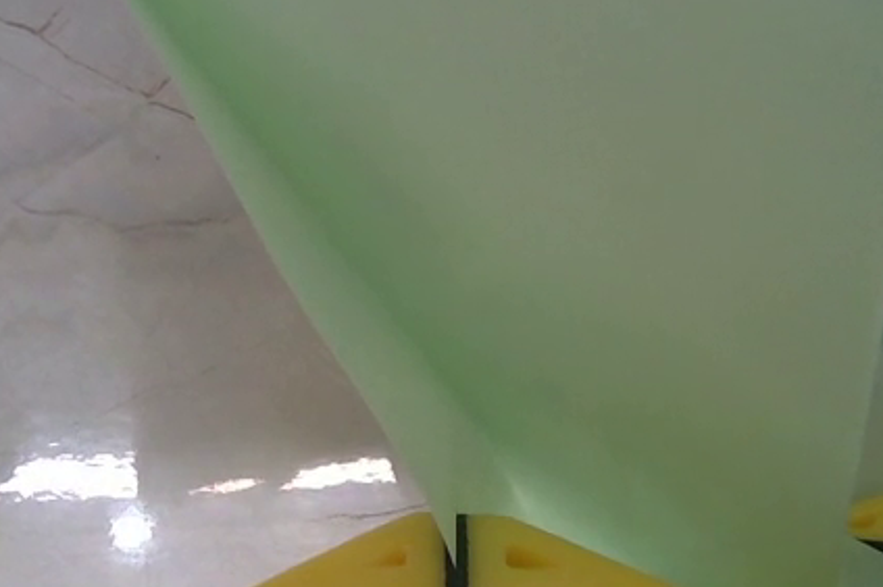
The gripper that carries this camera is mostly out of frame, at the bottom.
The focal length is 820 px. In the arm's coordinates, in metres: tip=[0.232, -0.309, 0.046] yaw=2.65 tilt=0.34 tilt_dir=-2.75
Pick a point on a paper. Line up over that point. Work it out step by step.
Paper: pixel (632, 211)
Spot straight below the gripper: (415, 457)
Offset right in the picture ~ 0.032 m
Offset up in the picture ~ 0.035 m
Picture right, in the arm's axes = (cos(yaw), sin(yaw)) = (cos(2.65), sin(2.65)) = (-0.882, 0.472)
Picture up, in the arm's axes = (-sin(yaw), cos(yaw)) = (-0.472, -0.882)
Move = offset right * picture right + offset up * picture up = 0.032 * (-0.882, 0.472) + 0.035 * (-0.472, -0.882) = (-0.045, -0.016) m
Target = tip + move = (0.232, -0.309) + (-0.045, -0.016) = (0.187, -0.325) m
Distance to move = sqrt((-0.045)**2 + (-0.016)**2) = 0.048 m
Lined up before the move (within 0.02 m)? 0.048 >= 0.02, so no
